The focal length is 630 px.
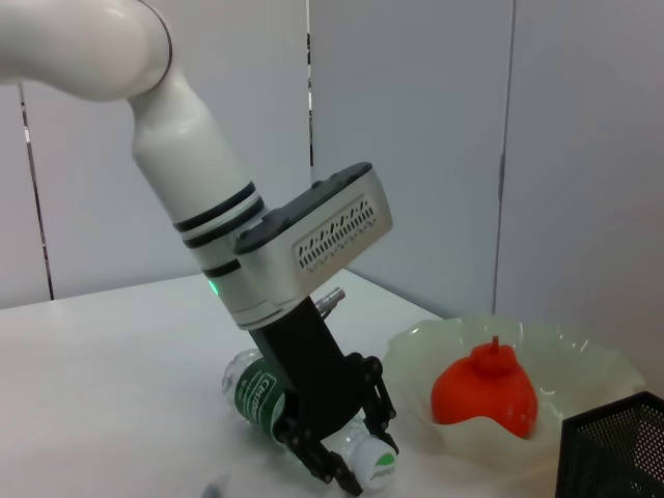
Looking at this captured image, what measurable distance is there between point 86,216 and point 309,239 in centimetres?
60.5

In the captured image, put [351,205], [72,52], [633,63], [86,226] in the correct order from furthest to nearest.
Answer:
[86,226], [633,63], [351,205], [72,52]

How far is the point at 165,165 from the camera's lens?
372 mm

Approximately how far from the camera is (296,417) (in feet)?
1.34

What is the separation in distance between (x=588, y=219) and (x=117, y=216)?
625 millimetres

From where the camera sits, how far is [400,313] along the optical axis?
0.81 m

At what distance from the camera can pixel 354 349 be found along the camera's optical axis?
2.320 ft

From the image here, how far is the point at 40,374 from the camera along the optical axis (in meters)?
0.66

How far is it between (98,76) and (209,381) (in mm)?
382

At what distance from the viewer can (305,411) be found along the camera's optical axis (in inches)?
16.04

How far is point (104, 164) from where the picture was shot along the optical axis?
867 mm

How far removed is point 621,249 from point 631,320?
0.06 meters

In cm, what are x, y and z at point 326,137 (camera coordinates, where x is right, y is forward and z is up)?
(-1.9, 97.2, 17.6)

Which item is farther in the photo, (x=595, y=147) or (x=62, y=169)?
(x=62, y=169)

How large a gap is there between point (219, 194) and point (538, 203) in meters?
0.38

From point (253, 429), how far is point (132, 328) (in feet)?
0.94

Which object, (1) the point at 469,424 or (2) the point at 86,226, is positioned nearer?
(1) the point at 469,424

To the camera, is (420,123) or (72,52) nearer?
(72,52)

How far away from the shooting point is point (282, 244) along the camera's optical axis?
361 mm

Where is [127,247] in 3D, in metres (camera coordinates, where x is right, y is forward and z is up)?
(-0.306, 0.912, 0.005)

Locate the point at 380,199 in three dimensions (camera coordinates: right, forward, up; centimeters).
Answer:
(2.6, 39.1, 3.2)

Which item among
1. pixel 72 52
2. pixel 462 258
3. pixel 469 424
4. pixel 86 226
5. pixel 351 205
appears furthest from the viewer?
pixel 86 226

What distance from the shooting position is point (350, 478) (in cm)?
45.0
